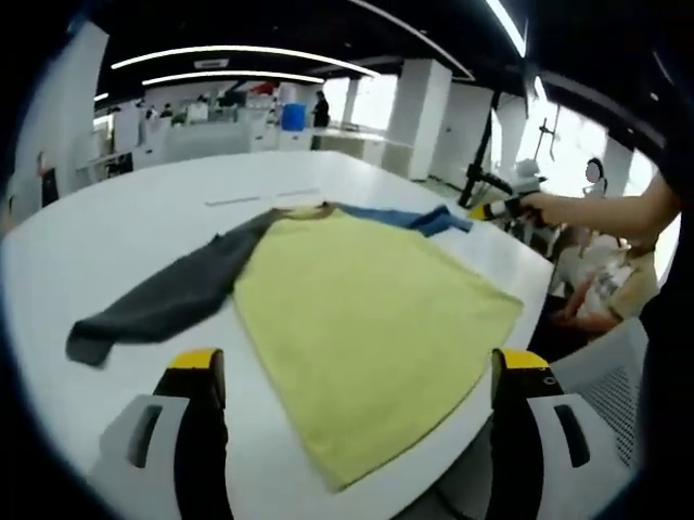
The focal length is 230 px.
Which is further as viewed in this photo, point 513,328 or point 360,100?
point 360,100

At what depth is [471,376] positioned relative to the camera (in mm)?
198

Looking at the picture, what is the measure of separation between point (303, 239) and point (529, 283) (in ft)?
1.491

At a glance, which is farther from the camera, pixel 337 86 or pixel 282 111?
pixel 337 86

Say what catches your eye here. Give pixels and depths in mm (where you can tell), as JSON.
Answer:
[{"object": "shirt", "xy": [358, 314], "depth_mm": 252}, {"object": "white worktop", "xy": [97, 238]}]

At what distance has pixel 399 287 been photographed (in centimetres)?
30.5

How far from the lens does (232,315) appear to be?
215 mm

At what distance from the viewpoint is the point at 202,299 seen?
21.1 centimetres

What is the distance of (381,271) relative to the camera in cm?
32.7

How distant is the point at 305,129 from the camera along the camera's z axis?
102.96 inches

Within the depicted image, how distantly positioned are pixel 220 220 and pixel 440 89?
4884 mm

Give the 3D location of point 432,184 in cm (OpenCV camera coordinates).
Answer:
(154.1, -142.8, 438.0)

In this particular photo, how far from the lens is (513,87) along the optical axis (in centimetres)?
304.4

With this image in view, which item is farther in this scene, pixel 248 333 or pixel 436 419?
pixel 248 333

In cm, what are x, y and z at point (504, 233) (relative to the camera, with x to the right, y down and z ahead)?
(46.2, -6.6, 61.0)

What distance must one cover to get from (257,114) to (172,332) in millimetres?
2369

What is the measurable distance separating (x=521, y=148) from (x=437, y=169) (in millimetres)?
2012

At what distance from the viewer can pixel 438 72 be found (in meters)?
3.228
